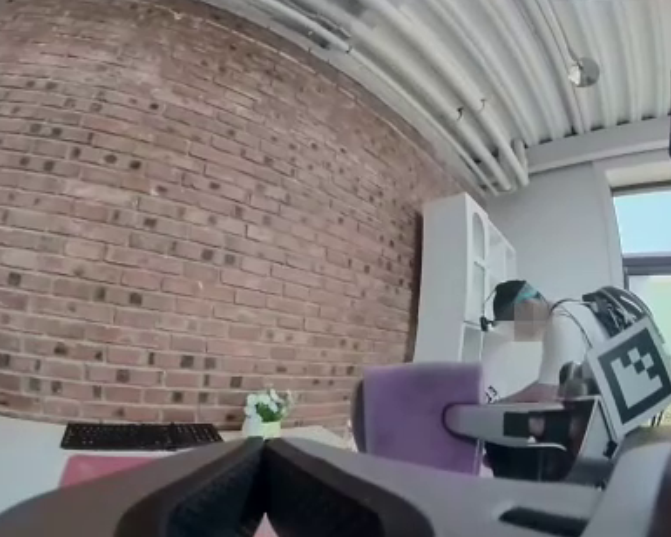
Relative to the camera, the brick wall @ <145, 218> sits at a depth of 655 mm.
Depth-wise, the surface at <487, 269> exceeds the surface at <356, 414> by 1237 mm.
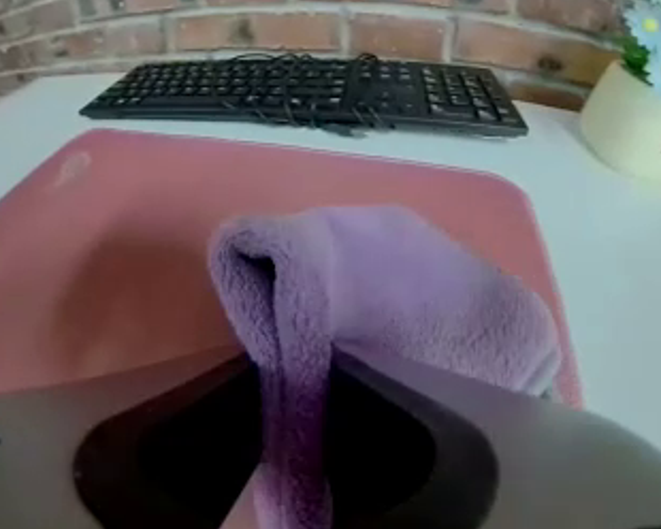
Relative to the camera, the surface at <587, 216> sits at a depth of 193 mm.
Depth-wise, the surface at <555, 24> exceeds the surface at <62, 335> by 111 mm.
